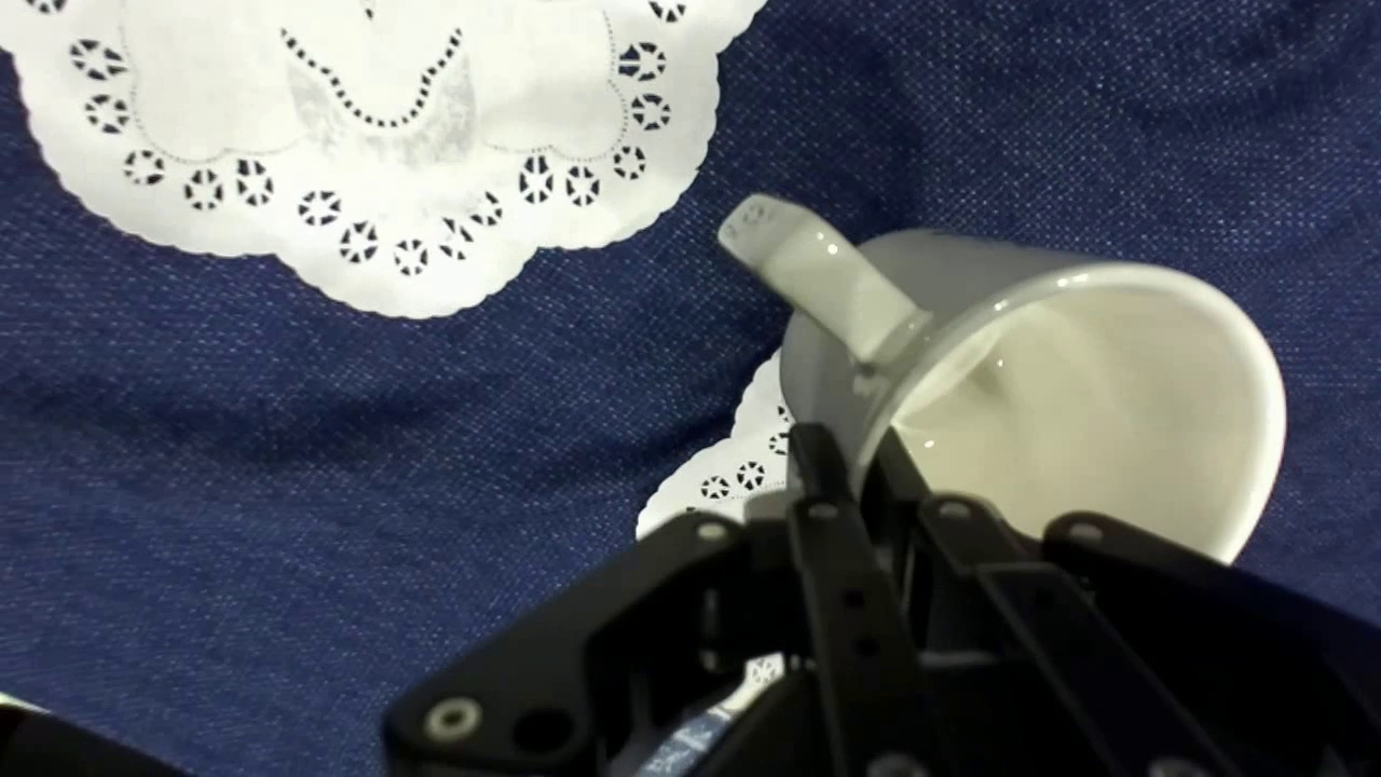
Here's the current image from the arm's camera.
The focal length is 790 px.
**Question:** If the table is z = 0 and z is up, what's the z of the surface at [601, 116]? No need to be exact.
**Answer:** 0 cm

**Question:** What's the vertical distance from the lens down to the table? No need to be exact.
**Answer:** 27 cm

